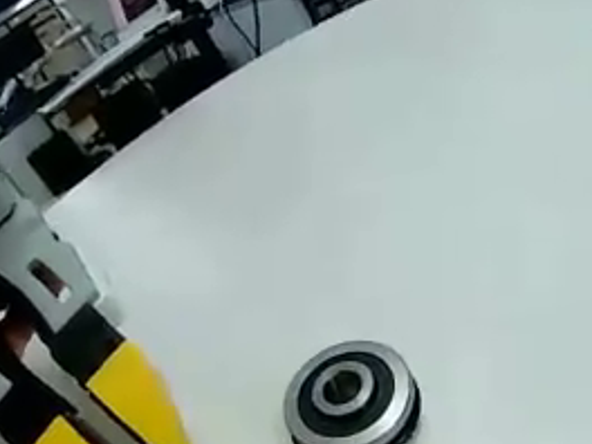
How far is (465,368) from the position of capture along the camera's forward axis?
0.483 feet

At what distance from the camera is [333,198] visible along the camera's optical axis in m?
0.269

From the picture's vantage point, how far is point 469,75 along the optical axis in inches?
13.69

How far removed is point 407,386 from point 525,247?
0.090 metres

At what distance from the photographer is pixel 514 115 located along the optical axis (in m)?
0.273

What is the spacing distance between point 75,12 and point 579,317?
568.4 cm

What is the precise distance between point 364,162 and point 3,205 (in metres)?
0.202

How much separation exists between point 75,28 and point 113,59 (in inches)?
152.37

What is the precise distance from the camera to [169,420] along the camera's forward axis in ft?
0.436

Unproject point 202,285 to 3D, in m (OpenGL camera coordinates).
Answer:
(-0.050, -0.034, -0.250)

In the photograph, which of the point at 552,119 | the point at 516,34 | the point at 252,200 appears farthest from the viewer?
the point at 516,34

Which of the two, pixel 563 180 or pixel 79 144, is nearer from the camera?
pixel 563 180

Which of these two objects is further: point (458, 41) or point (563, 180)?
point (458, 41)

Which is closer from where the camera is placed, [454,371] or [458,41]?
[454,371]

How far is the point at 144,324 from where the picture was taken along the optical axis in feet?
0.799

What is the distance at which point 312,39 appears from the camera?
66.3 cm

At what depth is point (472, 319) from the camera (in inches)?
6.42

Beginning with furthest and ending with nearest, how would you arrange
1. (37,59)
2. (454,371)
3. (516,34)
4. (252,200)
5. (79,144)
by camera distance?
(79,144)
(37,59)
(516,34)
(252,200)
(454,371)

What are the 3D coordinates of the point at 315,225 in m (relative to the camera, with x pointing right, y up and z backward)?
(0.010, -0.002, -0.253)

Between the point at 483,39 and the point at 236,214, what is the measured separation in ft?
0.994

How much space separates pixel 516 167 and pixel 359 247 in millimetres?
96

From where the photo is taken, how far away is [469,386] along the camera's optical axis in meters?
0.141

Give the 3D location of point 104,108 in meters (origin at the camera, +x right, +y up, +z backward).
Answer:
(-1.468, 0.971, -3.522)
